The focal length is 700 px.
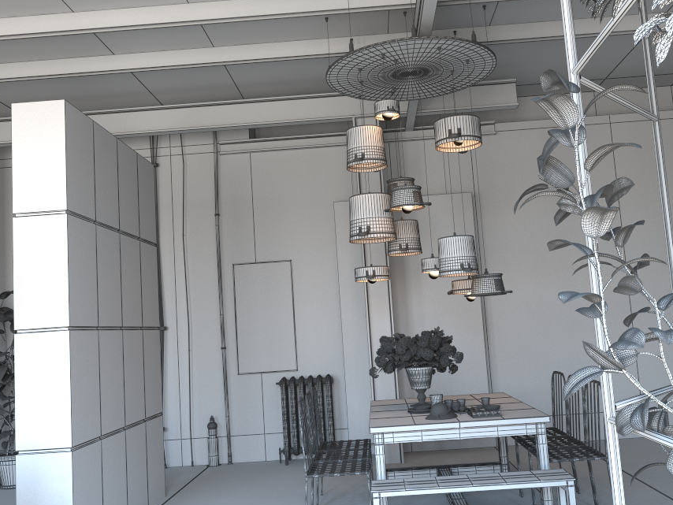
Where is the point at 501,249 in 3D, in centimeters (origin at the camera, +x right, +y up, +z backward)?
(199, 4, -838)

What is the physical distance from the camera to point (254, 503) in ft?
20.4

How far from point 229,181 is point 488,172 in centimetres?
318

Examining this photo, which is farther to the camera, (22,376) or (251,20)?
(251,20)

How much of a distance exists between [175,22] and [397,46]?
195cm

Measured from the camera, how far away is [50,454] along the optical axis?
4.80 metres

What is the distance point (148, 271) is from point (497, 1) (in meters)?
4.09

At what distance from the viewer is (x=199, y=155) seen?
28.6 ft

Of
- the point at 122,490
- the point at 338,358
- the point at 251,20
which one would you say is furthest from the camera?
the point at 338,358

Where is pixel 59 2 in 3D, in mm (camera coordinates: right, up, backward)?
(-2303, 2079, -5867)

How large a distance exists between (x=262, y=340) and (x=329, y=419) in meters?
1.26

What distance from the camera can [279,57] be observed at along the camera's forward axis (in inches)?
271

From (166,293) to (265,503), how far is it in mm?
3245

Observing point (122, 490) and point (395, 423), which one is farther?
point (122, 490)

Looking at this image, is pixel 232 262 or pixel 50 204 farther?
pixel 232 262

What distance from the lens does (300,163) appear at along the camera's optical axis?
863cm

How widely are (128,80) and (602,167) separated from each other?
5.62 metres

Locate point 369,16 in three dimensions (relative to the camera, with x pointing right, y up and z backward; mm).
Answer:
(303, 2179, -6451)

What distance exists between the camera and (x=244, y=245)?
8560 mm

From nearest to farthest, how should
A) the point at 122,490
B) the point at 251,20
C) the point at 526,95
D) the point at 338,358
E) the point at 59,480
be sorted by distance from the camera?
the point at 59,480
the point at 122,490
the point at 251,20
the point at 338,358
the point at 526,95

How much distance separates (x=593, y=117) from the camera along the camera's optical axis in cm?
849

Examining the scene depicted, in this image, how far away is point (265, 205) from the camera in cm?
860

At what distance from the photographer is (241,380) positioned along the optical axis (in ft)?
27.5
